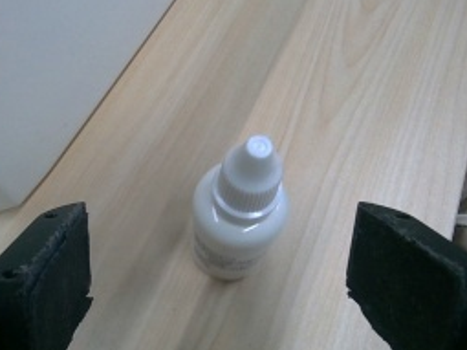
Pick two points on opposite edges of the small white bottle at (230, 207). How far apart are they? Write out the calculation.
Physical span ≈ 2.9 cm
Edges: (193, 207), (286, 207)
Apparent span = 286 - 193 = 93 px
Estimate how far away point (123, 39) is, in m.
0.191
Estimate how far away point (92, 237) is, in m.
0.177
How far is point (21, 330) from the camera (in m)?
0.067
